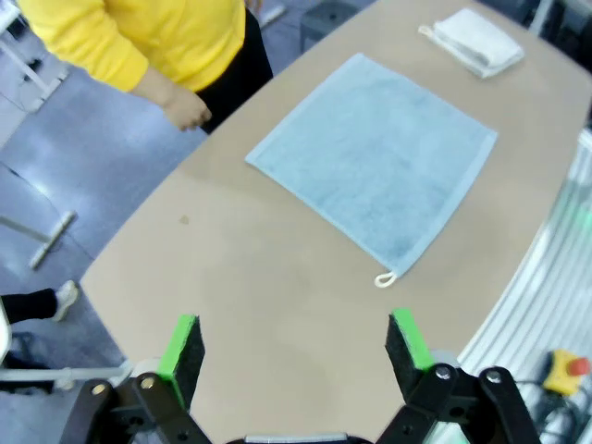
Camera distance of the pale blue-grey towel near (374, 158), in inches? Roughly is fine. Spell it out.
twenty-two inches
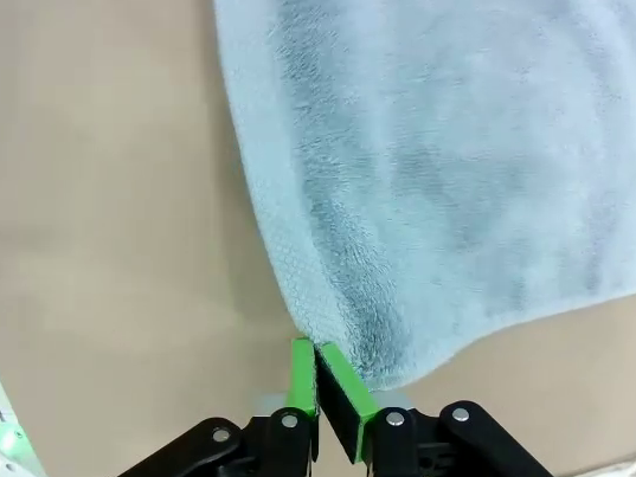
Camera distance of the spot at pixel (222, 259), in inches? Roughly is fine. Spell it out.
seven inches
